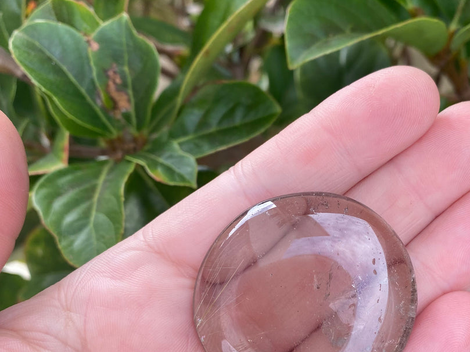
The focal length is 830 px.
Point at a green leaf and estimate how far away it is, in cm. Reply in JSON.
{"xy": [350, 23], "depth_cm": 28.4}
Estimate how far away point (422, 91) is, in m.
0.28
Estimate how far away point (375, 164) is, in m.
0.29
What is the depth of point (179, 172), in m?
0.27
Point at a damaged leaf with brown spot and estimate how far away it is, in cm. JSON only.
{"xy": [125, 71], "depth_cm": 28.8}
